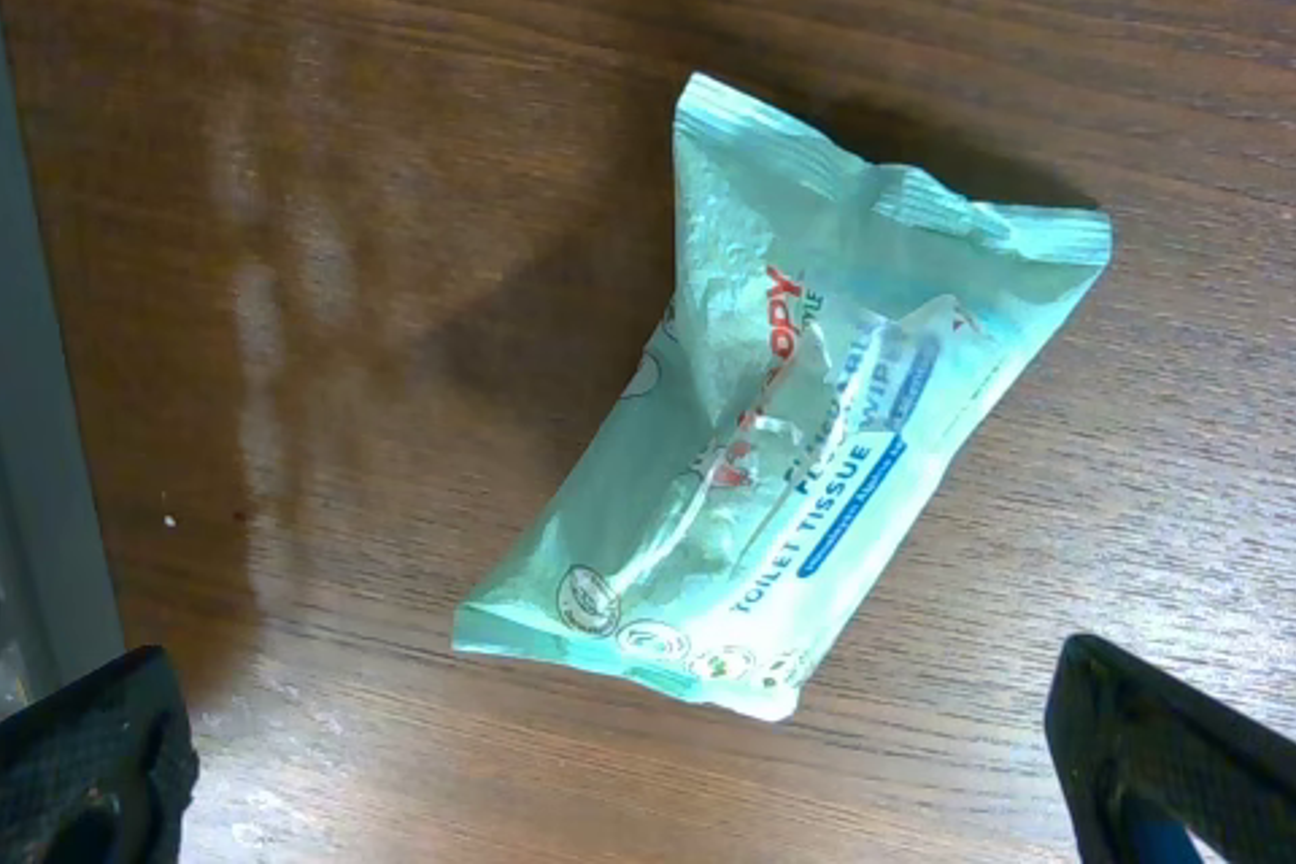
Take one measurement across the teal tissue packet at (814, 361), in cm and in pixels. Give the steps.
Actual span ~ 11.5 cm
Edge pixels: (671, 695), (899, 164)
Span in pixels = sqrt((899 - 671)**2 + (695 - 164)**2) = 578 px
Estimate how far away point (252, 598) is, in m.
0.244
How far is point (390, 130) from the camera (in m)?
0.181
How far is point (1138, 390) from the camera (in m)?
0.177
